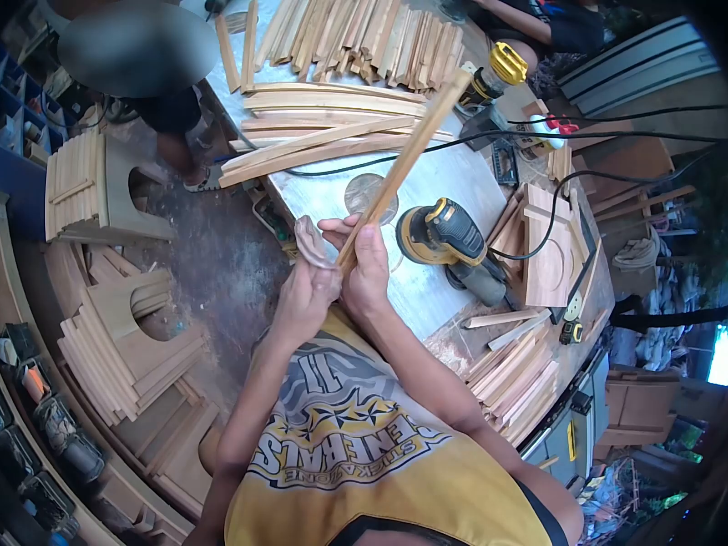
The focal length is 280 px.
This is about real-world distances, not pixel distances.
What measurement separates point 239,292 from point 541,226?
1.23 m

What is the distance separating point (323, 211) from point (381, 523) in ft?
1.59

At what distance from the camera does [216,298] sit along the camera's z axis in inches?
46.28

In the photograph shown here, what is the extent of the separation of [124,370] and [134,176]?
1022 mm

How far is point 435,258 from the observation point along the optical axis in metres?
0.53

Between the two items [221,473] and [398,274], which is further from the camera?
[398,274]

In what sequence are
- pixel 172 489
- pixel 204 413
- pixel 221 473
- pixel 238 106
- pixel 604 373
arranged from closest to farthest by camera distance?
1. pixel 221 473
2. pixel 238 106
3. pixel 172 489
4. pixel 604 373
5. pixel 204 413

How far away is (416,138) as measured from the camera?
286 mm

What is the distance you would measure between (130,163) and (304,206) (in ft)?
2.96

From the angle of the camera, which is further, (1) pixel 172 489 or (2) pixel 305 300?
(1) pixel 172 489

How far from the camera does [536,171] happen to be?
2.319 feet

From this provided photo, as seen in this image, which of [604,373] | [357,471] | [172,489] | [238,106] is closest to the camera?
[357,471]

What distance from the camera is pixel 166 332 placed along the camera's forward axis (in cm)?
107.7

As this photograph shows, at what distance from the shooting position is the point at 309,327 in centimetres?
35.3

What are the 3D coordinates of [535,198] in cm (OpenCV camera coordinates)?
(36.3, -16.1, 49.9)

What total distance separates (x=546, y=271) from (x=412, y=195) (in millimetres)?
339

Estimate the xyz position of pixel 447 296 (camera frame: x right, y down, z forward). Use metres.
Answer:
(0.182, 0.049, 0.591)

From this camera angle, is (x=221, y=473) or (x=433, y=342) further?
(x=433, y=342)

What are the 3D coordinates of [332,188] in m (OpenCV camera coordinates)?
(-0.060, -0.162, 0.523)

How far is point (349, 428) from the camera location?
0.963ft

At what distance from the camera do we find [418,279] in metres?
0.57

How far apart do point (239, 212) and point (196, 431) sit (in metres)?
1.07

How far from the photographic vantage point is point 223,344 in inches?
46.29
